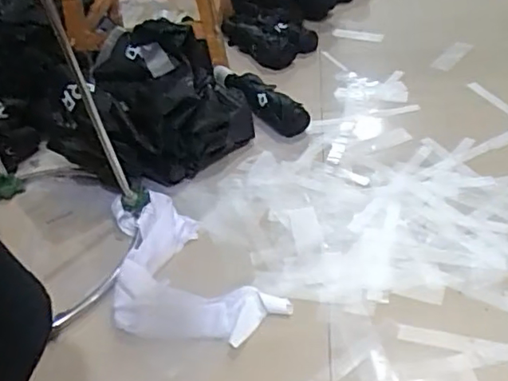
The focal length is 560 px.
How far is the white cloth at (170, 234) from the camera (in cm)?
77.1
